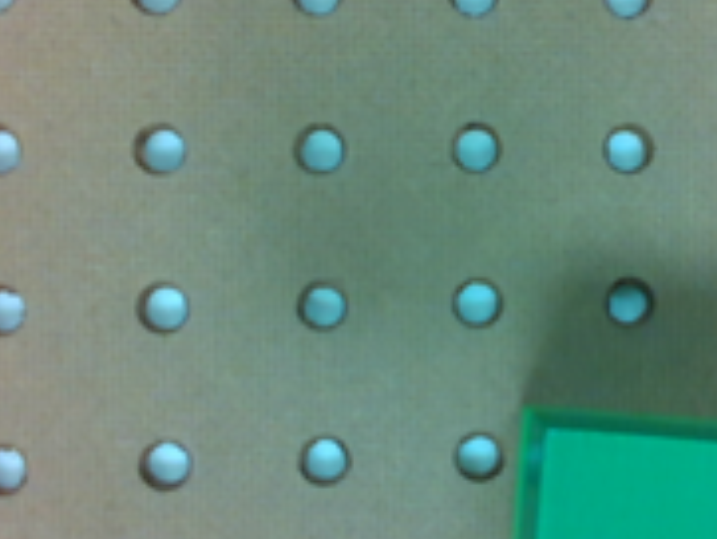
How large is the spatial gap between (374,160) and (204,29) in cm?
3.3

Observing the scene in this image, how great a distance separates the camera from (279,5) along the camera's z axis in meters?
0.191

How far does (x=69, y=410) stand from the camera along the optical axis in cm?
19.2

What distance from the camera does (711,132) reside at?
0.622 feet

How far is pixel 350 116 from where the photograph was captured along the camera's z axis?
191mm

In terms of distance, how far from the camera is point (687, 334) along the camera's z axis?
190 mm

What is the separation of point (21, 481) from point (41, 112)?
5.7 cm

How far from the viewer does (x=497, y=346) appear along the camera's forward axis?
19.1cm

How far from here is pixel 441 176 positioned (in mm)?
191

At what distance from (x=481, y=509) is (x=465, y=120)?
61 mm

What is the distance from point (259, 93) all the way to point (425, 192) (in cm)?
3.0

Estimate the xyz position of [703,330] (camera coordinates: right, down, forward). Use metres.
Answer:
(0.055, 0.010, 0.190)

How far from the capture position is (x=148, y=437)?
0.631 feet

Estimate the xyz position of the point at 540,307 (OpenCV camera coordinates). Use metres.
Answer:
(0.029, 0.006, 0.191)

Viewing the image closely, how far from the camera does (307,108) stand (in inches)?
7.52

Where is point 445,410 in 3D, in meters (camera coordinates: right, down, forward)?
(0.014, 0.022, 0.191)

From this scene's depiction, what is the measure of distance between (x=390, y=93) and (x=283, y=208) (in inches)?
0.97

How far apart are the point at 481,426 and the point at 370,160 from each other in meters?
0.045
